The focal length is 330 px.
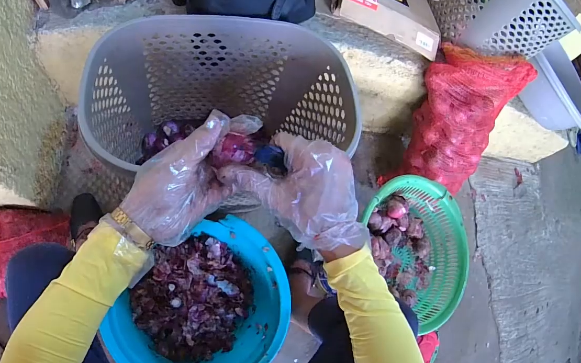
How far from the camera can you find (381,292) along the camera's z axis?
12.60 inches

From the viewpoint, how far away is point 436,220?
0.718 meters

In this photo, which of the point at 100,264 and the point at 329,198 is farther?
the point at 329,198

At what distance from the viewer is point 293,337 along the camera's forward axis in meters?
0.809

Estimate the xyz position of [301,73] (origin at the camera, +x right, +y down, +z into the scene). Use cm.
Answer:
(3.2, -22.6, 65.9)

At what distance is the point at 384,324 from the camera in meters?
0.308

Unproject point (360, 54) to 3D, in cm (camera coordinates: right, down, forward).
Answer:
(17.4, -29.0, 69.8)

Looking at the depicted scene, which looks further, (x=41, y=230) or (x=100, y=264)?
(x=41, y=230)

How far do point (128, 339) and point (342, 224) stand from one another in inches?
20.70

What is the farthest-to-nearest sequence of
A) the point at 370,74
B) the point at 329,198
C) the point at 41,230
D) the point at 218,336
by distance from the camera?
the point at 370,74 > the point at 218,336 > the point at 41,230 > the point at 329,198

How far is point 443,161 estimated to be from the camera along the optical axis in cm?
82.0

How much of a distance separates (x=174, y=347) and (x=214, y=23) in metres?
0.694

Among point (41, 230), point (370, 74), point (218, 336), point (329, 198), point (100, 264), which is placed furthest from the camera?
point (370, 74)

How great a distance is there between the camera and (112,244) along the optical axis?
9.84 inches

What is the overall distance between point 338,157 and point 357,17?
48.1cm

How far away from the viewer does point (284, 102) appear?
0.751 metres

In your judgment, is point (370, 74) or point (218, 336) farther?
point (370, 74)

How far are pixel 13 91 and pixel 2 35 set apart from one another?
122mm

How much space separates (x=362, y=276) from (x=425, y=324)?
1.310 ft

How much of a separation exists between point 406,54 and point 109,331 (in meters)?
0.919

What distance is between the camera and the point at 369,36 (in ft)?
2.345

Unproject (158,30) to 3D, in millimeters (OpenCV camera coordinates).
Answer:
(-221, -284, 509)

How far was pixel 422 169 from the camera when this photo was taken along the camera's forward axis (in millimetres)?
883
